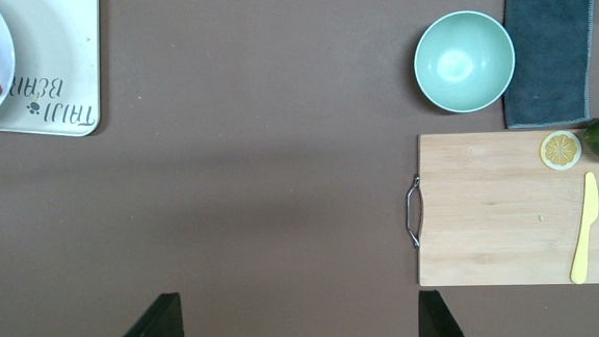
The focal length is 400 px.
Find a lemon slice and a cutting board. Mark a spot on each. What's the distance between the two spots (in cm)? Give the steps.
Lemon slice: at (562, 147), depth ≈ 58.6 cm
Cutting board: at (502, 214), depth ≈ 60.5 cm
Gap in the image plane ≈ 12.9 cm
Depth gap = 60.5 - 58.6 = 1.9 cm
Total distance = √(gap in the image plane² + depth gap²) = √(12.9² + 1.9²) = 13.0 cm
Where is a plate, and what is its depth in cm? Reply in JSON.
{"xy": [3, 43], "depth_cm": 56.3}
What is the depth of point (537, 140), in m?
0.589
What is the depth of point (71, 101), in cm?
61.1
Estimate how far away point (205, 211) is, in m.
0.628
